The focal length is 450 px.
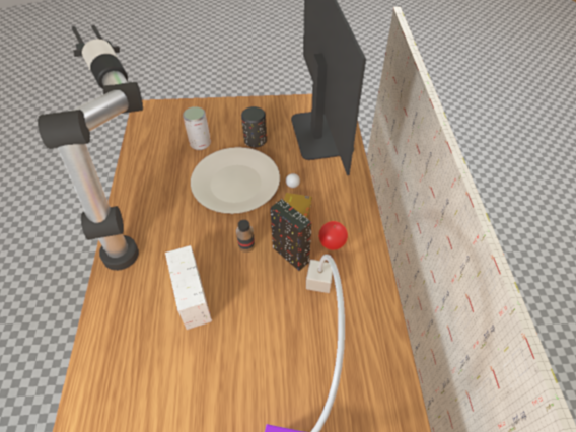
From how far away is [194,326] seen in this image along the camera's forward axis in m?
1.056

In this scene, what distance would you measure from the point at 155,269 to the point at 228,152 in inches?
16.89

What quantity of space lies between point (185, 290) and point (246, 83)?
1871 millimetres

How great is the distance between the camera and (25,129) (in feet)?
7.859

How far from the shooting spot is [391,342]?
1.032 meters

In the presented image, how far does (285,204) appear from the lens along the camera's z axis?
105.9 cm

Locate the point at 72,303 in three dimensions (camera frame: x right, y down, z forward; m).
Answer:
(-0.835, 0.340, 1.779)

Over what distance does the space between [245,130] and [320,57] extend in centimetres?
31.2

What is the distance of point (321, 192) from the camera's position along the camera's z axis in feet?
4.303

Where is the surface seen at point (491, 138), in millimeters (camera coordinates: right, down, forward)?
(1071, -409, 2335)

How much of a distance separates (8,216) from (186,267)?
142.2cm

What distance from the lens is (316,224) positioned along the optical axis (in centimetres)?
124.0

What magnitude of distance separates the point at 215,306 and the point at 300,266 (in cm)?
23.0

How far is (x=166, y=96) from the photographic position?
8.387 feet

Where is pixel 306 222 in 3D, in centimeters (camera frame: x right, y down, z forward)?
(4.3, 1.5, 102.6)

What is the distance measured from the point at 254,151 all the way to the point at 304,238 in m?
0.438

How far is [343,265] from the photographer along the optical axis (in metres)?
1.160

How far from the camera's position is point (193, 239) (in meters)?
1.213
